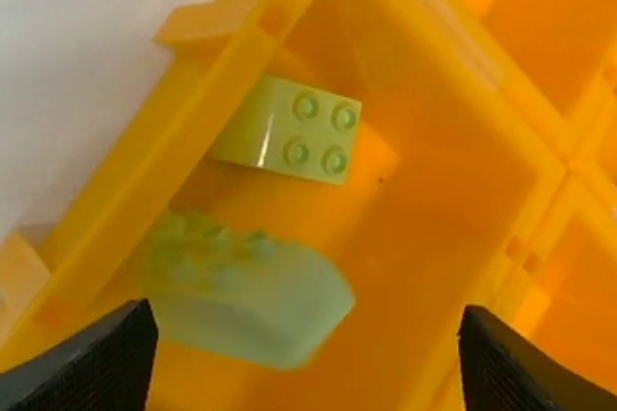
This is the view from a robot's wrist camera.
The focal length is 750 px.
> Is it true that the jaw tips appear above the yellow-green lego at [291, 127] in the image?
no
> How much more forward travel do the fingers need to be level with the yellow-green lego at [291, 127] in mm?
about 108 millimetres
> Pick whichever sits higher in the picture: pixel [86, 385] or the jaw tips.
the jaw tips
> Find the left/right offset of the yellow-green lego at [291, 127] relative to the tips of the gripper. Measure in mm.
left 10 millimetres
